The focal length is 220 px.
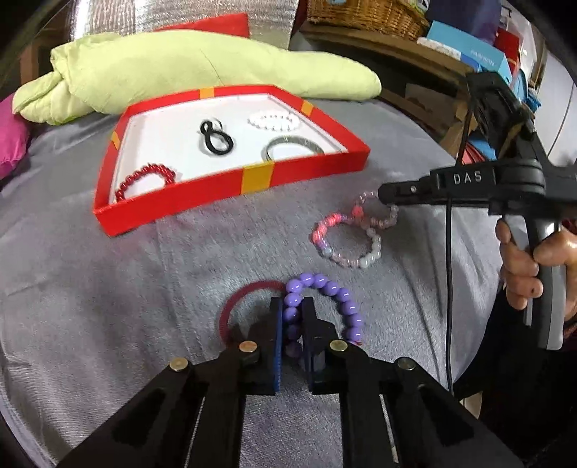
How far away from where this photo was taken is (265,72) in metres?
0.320

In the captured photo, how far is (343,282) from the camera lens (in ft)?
0.482

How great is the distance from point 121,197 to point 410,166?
0.362 metres

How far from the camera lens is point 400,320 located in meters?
0.138

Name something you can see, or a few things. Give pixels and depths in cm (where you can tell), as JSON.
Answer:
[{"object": "purple bead bracelet", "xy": [346, 306]}, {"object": "dark red ring band", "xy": [230, 304]}, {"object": "white bead bracelet", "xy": [273, 120]}, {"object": "silver bangle", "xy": [292, 147]}, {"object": "basket", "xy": [364, 14]}, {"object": "red tray", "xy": [252, 181], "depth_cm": 17.3}]

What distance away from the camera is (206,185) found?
15.3 centimetres

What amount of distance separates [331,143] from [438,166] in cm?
23.4

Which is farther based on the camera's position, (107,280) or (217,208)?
(217,208)

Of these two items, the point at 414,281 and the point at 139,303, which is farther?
the point at 414,281

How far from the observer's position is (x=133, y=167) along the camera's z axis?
0.182 m

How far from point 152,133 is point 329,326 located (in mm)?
304

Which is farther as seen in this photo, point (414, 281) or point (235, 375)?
point (414, 281)

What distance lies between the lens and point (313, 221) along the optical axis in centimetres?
17.4

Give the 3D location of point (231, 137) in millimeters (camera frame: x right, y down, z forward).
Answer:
(-66, -129, 230)

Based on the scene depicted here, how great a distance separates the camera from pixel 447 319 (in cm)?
13.4

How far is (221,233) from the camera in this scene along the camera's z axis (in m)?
0.154

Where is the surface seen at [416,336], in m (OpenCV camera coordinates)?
(0.094, 0.065, 0.133)

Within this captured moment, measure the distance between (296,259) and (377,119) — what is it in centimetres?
42.1
